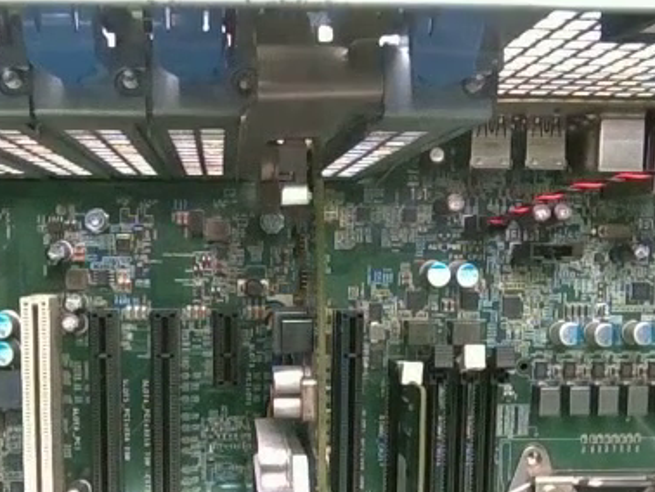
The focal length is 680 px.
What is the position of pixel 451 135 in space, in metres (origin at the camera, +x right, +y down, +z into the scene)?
(0.026, -0.023, 0.150)

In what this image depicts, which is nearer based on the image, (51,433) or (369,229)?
(51,433)

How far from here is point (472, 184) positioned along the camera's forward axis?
0.24 meters

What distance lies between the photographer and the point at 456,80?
4.84 inches

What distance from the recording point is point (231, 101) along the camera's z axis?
12.2 centimetres

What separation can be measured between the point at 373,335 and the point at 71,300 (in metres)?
0.10

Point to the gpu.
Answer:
(283, 487)

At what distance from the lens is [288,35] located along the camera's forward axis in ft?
0.40

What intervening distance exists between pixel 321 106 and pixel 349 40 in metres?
0.01

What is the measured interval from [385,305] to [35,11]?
160 millimetres

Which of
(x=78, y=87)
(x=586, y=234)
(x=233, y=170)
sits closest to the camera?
(x=78, y=87)

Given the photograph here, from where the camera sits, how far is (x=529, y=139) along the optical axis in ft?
0.75

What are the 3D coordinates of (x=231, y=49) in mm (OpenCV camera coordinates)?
(-17, -33, 118)

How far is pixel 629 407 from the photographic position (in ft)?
0.79

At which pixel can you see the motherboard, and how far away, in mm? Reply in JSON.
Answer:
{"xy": [167, 279], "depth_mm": 226}

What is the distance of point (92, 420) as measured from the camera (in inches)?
8.65

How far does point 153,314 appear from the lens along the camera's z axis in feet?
0.71

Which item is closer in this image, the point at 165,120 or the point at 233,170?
the point at 165,120
